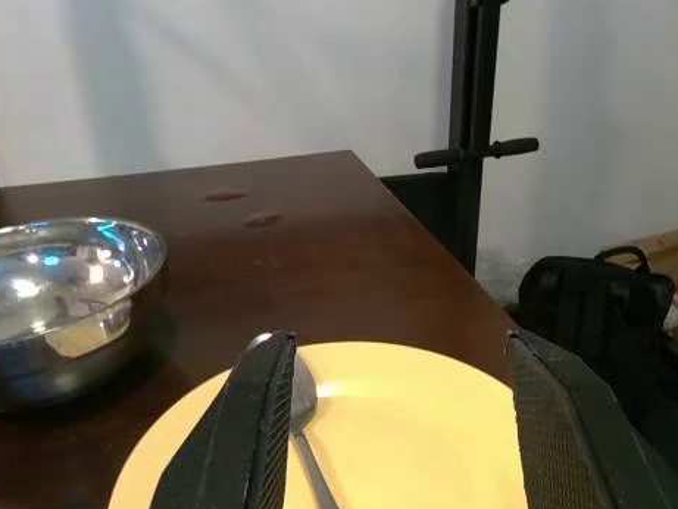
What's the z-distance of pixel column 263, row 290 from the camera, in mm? about 453 mm
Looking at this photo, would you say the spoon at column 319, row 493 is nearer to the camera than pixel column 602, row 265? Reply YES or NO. YES
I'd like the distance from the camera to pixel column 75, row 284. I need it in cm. about 39.9 cm
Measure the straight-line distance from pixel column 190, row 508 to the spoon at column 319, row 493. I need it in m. about 0.209 m
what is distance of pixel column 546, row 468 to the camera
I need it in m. about 0.086 m
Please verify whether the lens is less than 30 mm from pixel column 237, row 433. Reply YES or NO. NO
